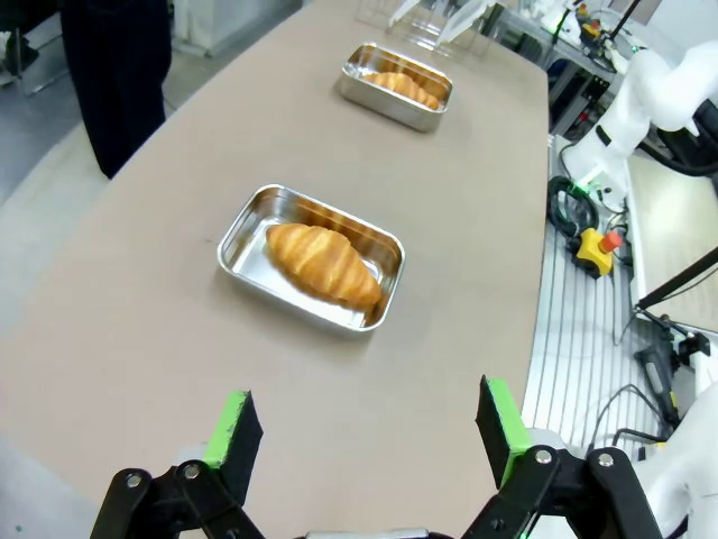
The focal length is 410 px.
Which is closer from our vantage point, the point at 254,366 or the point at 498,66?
the point at 254,366

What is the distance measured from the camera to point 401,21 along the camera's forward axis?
0.830 meters

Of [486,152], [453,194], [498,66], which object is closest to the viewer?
[453,194]

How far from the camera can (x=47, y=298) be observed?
1.210 ft

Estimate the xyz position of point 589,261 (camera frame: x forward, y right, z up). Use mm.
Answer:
(769, 488, 32)

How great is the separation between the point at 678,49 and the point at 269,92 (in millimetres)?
2560

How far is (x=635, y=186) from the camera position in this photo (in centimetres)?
94.9

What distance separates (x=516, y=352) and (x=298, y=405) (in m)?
0.285

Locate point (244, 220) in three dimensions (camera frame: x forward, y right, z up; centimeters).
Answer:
(43.7, -12.8, 6.2)

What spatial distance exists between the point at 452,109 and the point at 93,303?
26.08 inches

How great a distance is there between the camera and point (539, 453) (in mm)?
93

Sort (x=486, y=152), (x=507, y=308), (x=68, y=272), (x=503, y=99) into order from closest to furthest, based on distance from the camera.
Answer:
1. (x=68, y=272)
2. (x=507, y=308)
3. (x=486, y=152)
4. (x=503, y=99)

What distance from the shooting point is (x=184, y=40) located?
76.66 inches

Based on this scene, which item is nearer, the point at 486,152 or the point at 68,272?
the point at 68,272

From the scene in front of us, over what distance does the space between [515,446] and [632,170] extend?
1.224 metres

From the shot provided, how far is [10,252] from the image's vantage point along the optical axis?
1.203 meters

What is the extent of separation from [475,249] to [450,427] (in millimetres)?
250

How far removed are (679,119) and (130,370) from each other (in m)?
1.032

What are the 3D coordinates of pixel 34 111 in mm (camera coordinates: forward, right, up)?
(1500, -1689, 853)

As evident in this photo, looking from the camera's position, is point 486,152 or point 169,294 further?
point 486,152

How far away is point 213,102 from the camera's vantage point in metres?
0.564

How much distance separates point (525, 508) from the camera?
7.5cm

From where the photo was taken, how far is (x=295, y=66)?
651 mm
